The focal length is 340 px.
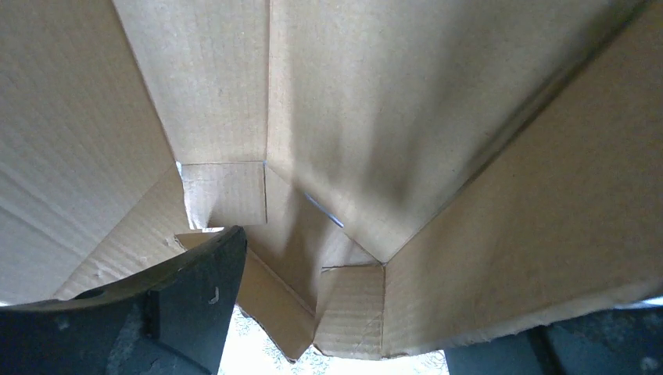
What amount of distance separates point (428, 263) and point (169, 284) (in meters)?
0.08

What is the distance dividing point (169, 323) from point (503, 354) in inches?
3.13

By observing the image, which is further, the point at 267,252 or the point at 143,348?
the point at 267,252

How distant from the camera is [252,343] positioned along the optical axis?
0.723 feet

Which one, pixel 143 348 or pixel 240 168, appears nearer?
pixel 143 348

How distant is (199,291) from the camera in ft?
0.33

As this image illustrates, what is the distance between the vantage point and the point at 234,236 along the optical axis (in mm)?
134

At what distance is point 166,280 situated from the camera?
8.6 cm

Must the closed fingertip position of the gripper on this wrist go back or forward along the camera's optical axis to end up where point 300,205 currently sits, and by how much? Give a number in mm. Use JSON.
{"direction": "forward", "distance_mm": 29}

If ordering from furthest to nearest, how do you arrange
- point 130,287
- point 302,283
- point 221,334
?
point 302,283
point 221,334
point 130,287

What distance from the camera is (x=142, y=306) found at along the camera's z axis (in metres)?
0.07

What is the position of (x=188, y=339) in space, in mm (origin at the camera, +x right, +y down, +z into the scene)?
(-40, 41, 93)

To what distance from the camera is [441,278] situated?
106mm

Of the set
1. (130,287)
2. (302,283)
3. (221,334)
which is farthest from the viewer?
(302,283)

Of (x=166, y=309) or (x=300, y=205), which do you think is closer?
(x=166, y=309)

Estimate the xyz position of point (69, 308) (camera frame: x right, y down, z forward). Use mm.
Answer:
(-43, 19, 54)

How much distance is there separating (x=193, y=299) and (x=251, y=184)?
0.09 metres

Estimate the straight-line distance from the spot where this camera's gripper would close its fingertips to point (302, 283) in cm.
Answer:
3.9

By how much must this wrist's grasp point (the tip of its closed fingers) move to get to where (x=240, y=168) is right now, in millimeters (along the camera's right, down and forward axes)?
(-50, -31, 32)

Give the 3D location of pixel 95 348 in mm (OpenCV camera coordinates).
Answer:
(-41, 27, 58)

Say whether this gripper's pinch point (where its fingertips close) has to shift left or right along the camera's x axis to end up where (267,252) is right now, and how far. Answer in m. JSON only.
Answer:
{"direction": "left", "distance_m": 0.034}

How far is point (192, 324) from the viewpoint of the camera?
3.73 inches

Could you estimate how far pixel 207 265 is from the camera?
0.11 meters

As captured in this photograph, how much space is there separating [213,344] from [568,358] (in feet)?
0.33

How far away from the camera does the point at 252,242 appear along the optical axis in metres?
0.18

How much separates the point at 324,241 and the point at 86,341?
0.406ft

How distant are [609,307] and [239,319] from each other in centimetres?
21.4
